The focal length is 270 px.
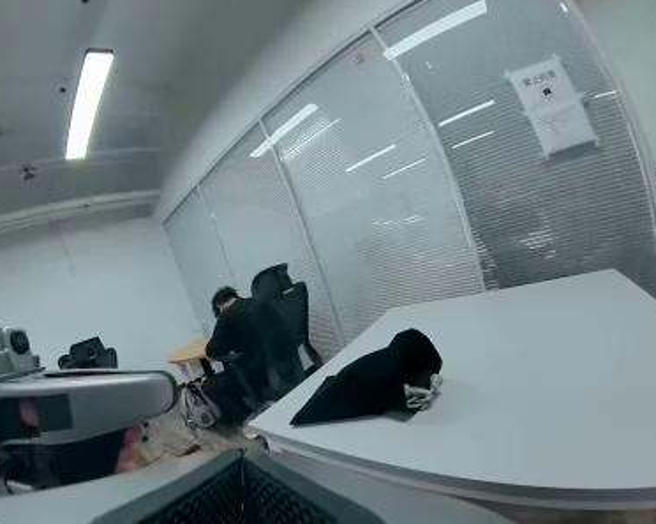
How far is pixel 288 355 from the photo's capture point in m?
1.49

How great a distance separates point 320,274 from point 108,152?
2.53 m

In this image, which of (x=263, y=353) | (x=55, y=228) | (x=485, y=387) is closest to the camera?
(x=485, y=387)

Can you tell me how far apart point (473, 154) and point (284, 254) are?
4.897 feet

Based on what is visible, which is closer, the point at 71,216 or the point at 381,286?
the point at 381,286

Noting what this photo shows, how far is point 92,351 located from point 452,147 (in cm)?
288.5

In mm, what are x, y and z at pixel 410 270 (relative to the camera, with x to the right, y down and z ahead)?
(523, 47, 1768)

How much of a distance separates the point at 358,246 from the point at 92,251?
3.05 metres

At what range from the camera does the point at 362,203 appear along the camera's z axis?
6.119 ft

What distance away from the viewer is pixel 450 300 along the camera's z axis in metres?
1.14

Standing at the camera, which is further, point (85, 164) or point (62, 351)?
point (85, 164)

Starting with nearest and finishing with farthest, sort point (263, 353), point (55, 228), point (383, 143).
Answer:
point (263, 353)
point (383, 143)
point (55, 228)

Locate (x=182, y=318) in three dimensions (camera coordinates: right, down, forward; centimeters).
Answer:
(-184.2, 67.8, 301.5)

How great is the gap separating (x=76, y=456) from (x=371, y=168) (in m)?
1.90

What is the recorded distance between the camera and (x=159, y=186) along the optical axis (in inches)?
121.65

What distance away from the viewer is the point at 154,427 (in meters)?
1.89

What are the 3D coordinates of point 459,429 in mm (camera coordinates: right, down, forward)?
(236, 261, 392)

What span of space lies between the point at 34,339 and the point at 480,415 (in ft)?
11.68

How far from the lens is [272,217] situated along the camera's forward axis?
7.411 ft

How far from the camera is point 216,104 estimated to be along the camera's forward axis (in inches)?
92.74

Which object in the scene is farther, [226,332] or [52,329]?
[52,329]

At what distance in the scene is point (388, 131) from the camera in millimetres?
1687

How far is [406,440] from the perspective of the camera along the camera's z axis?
401mm
